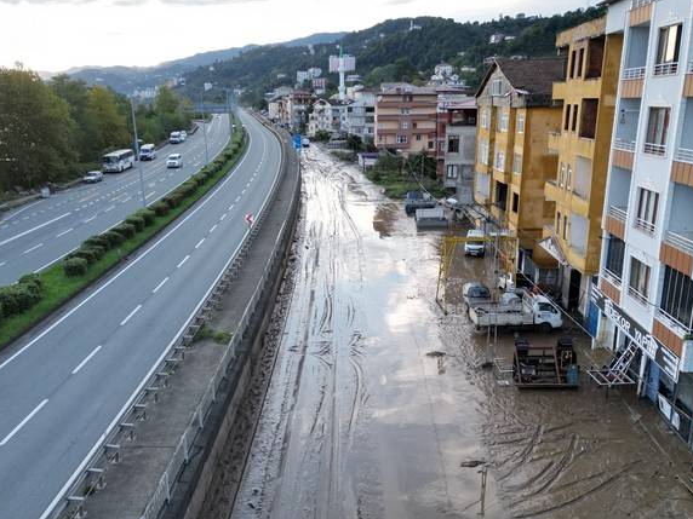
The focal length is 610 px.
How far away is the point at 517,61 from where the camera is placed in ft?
130

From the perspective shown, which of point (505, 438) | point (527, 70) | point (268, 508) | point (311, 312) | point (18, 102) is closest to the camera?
point (268, 508)

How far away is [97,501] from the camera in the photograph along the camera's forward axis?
12940 mm

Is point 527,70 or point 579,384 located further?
point 527,70

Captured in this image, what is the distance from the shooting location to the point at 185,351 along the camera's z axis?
2138 cm

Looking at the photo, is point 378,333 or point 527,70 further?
point 527,70

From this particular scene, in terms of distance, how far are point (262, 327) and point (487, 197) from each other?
906 inches

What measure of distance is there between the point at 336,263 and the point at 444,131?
36128 mm

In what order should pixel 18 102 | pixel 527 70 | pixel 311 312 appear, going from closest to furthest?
pixel 311 312, pixel 527 70, pixel 18 102

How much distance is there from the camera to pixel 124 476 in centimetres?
1394

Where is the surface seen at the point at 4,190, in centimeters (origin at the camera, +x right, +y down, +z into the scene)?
(-3526, -708, 6258)

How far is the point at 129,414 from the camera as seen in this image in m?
16.2

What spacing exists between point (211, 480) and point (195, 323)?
8.59m

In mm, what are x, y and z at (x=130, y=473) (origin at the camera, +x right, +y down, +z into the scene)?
(-5092, 5053, 14047)

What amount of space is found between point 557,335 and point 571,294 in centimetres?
345

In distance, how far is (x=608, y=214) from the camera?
22.9 m

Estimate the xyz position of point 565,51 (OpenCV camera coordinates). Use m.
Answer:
(13.25, -12.60, 37.46)

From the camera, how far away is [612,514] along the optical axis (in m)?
15.3

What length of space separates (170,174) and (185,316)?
4856 centimetres

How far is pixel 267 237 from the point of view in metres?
40.8

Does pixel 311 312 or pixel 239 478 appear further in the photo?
pixel 311 312

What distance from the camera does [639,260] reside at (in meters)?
20.4

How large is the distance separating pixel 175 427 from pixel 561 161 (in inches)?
852
